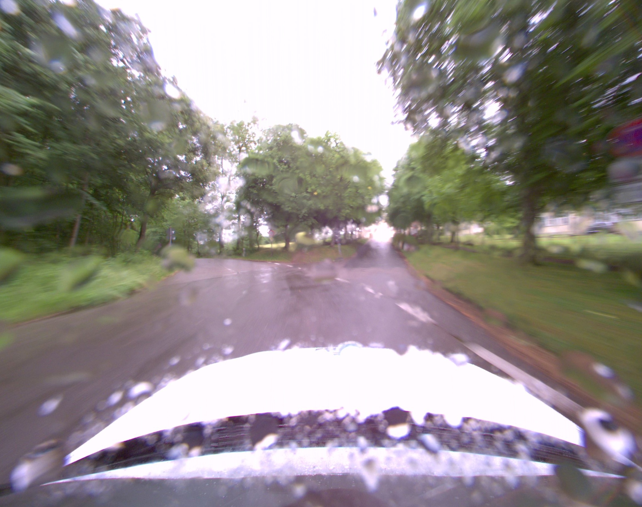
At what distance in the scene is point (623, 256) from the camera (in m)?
11.1

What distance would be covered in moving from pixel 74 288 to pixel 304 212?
17.8 m

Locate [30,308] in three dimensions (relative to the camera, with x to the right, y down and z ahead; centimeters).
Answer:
(-685, 128, 674)

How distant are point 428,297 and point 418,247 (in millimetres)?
21908

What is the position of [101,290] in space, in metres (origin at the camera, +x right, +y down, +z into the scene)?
(-7.18, 1.18, 9.22)

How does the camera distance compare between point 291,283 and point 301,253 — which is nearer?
point 291,283

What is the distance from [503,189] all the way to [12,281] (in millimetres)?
23797

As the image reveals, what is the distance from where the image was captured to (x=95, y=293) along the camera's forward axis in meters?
8.67

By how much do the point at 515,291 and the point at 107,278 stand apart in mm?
12848

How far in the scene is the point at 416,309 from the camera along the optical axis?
20.7 ft

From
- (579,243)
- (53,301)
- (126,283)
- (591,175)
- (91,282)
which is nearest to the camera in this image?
(53,301)

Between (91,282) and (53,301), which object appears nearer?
(53,301)

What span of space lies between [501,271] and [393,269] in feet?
26.5

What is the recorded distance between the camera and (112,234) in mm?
27810

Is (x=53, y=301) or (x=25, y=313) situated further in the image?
(x=53, y=301)

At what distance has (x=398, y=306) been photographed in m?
6.64

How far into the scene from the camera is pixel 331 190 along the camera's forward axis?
99.0 feet

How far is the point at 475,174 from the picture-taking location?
1108cm

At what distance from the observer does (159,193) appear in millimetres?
25076

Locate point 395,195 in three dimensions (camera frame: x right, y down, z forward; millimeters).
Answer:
(9558, -7245, 33716)

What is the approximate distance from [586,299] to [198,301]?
361 inches

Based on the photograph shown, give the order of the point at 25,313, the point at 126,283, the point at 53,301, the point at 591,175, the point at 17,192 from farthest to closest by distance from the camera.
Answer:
the point at 591,175
the point at 17,192
the point at 126,283
the point at 53,301
the point at 25,313

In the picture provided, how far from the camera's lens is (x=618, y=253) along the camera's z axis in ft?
41.1
